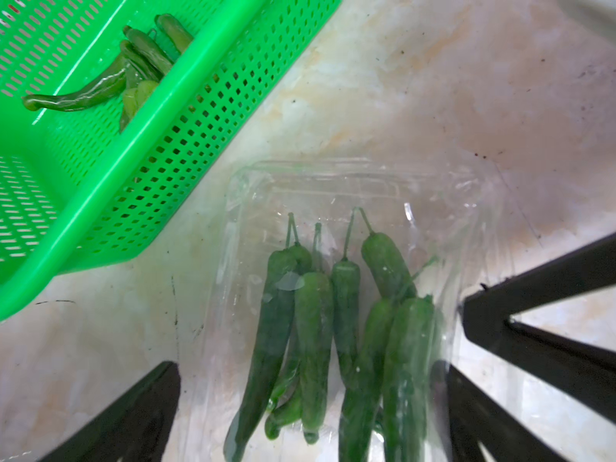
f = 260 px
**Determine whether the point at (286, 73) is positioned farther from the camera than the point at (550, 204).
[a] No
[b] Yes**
[b] Yes

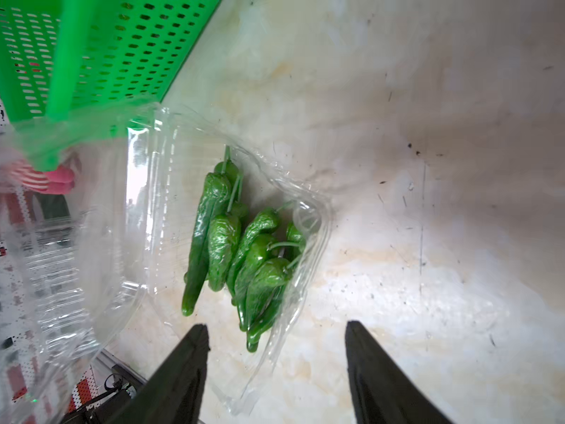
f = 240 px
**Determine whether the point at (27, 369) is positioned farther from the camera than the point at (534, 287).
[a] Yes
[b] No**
[a] Yes

